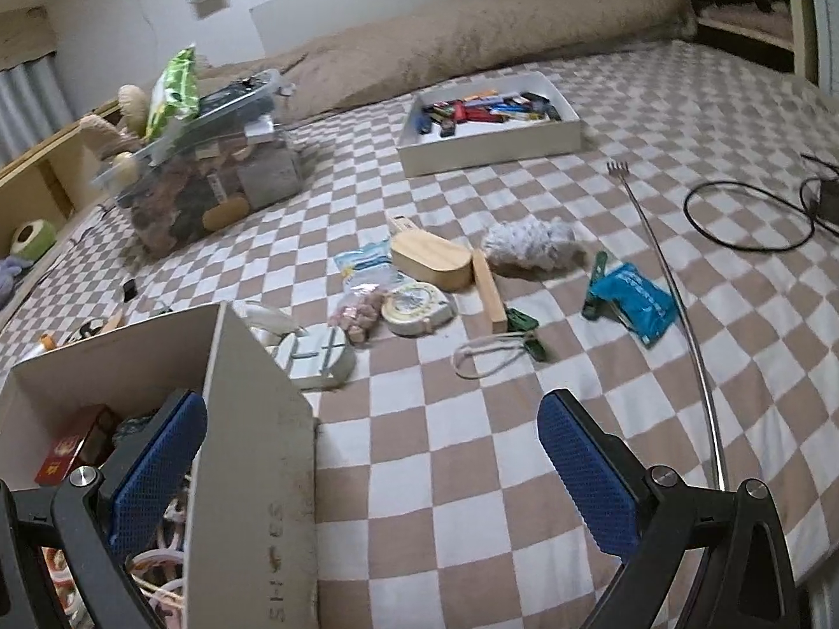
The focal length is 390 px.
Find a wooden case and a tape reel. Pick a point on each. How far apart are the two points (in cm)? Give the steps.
Wooden case: pixel (431, 259), depth ≈ 35.1 cm
Tape reel: pixel (415, 310), depth ≈ 32.0 cm
Offset in the image plane ≈ 4.7 cm
Depth offset = 35.1 − 32.0 = 3.1 cm
Straight-line distance = √(offset in the image plane² + depth offset²) = √(4.7² + 3.1²) = 5.6 cm
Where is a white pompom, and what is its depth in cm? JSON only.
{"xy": [530, 240], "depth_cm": 31.0}
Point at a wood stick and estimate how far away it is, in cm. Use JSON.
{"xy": [489, 297], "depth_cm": 30.2}
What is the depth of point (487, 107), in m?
0.679
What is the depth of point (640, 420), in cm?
18.6
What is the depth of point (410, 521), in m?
0.192
